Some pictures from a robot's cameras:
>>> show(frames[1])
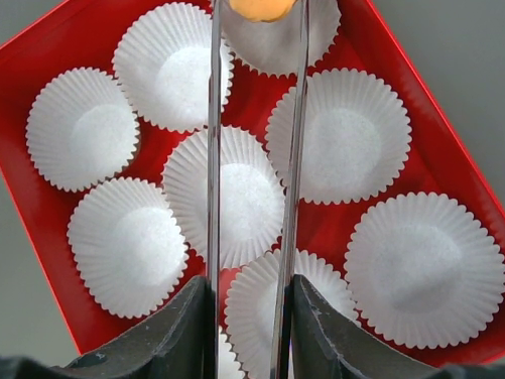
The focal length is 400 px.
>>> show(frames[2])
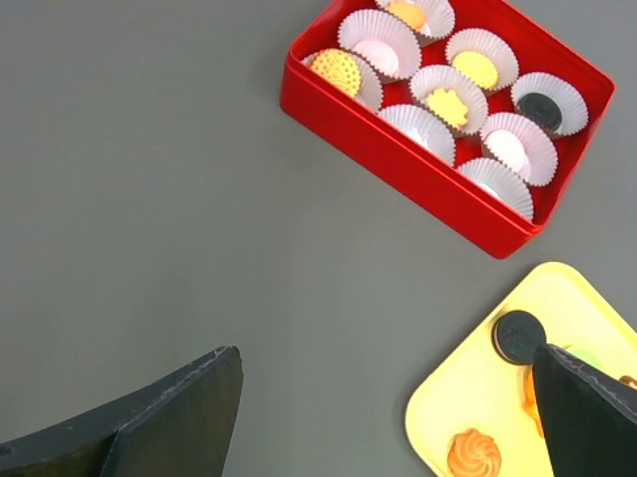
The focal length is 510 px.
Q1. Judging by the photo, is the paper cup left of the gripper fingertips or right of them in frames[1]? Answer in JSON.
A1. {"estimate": "right"}

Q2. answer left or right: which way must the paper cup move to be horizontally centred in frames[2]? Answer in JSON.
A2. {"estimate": "left"}

